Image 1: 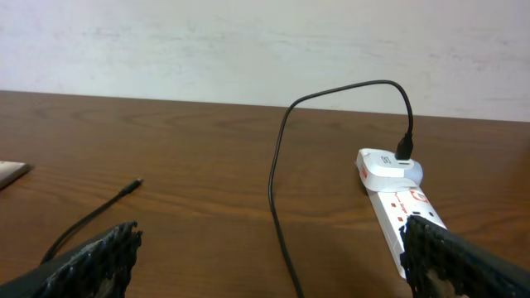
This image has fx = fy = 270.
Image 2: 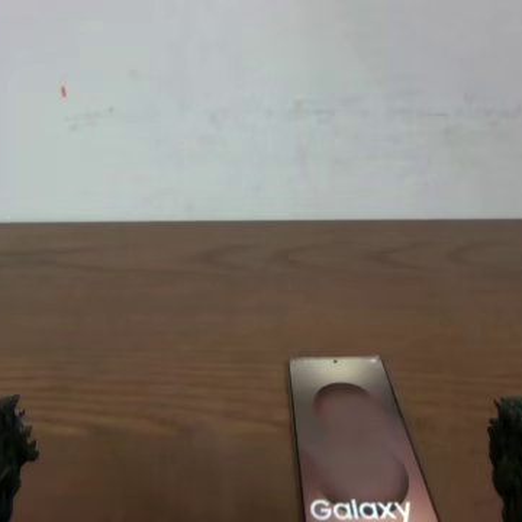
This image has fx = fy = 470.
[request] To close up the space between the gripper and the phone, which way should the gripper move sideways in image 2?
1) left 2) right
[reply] 2
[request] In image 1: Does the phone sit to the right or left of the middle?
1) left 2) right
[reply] 1
